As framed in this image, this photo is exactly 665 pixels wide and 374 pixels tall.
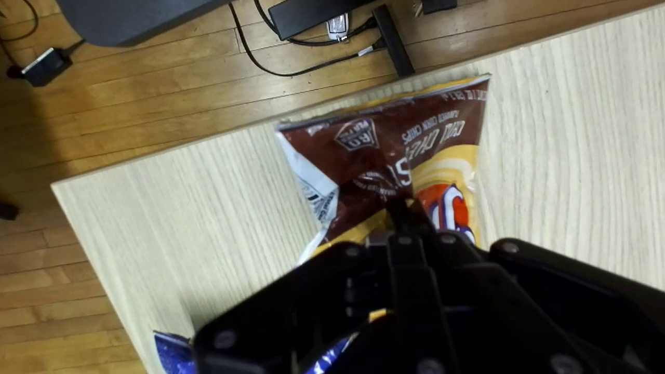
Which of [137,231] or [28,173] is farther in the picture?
[28,173]

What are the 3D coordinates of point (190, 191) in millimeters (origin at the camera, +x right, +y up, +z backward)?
(-91, -3, -238)

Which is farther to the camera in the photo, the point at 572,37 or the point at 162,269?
the point at 162,269

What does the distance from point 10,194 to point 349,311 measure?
131.1cm

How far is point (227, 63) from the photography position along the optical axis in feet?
3.025

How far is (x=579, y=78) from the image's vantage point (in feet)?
0.667

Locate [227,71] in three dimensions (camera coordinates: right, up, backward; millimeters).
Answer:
(-260, 283, -926)

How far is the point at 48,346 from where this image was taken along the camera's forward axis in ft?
3.975

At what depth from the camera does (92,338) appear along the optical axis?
47.04 inches

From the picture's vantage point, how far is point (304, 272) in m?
0.111

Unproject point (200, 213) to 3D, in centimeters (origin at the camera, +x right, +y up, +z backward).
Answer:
(-8.5, -1.6, -24.2)

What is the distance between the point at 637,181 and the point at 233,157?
0.235 m

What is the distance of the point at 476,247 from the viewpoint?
5.10 inches

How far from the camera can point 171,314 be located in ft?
0.872

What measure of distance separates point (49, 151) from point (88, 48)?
303mm

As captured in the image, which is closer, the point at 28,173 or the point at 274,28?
the point at 274,28

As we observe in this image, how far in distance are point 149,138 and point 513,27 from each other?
0.912 m

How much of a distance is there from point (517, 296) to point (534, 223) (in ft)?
0.511

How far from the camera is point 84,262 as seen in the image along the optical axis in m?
1.112

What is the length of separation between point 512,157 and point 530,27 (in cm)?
76.7

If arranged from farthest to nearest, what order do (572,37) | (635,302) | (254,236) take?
1. (254,236)
2. (572,37)
3. (635,302)

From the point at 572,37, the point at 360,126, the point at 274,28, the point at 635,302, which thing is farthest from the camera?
the point at 274,28

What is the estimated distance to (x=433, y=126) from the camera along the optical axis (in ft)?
0.536
